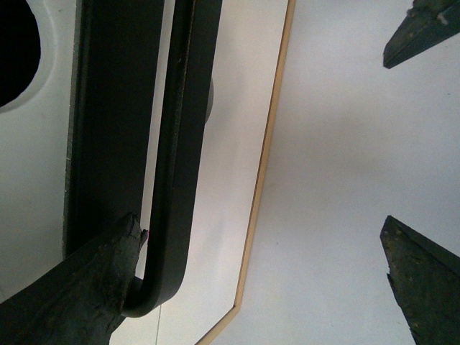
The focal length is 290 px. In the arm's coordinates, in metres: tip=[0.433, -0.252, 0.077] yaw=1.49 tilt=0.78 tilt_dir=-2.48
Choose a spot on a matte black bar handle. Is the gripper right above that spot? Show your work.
Matte black bar handle: at (182, 144)
Spot straight below the gripper: (341, 210)
Error right in the picture ≈ -0.003 m
Error up in the picture ≈ 0.028 m
Picture right, in the arm's axes = (cos(yaw), sin(yaw)) = (cos(1.49), sin(1.49)) = (0.081, 0.997)
Picture up, in the arm's axes = (-sin(yaw), cos(yaw)) = (-0.997, 0.081)
Move = error right × picture right + error up × picture up = -0.003 × (0.081, 0.997) + 0.028 × (-0.997, 0.081) = (-0.028, -0.001) m
Goal = tip + move = (0.433, -0.252) + (-0.028, -0.001) = (0.405, -0.253) m
Length of the move = √((-0.028)² + (-0.001)²) = 0.028 m
Lined up (within 0.02 m)? 0.028 ≥ 0.02, so no
